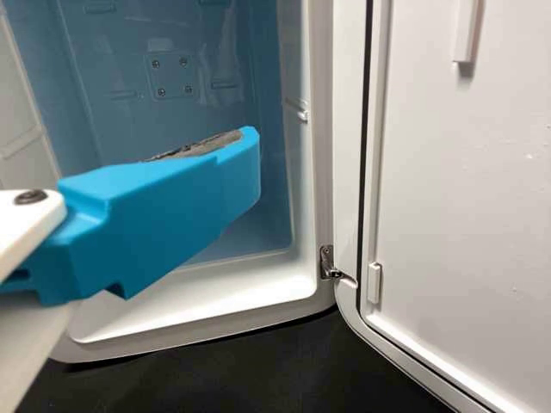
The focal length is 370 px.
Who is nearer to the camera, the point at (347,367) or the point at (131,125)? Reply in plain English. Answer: The point at (347,367), it seems.
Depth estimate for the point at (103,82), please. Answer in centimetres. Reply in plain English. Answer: 41.6cm.
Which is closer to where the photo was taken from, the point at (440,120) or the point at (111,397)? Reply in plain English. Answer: Pretty sure it's the point at (440,120).
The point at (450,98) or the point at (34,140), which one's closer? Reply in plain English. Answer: The point at (450,98) is nearer the lens.
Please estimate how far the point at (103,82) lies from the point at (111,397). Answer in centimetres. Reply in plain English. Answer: Looks like 31.6cm.
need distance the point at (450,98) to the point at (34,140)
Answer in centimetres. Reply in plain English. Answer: The distance is about 30.1cm.
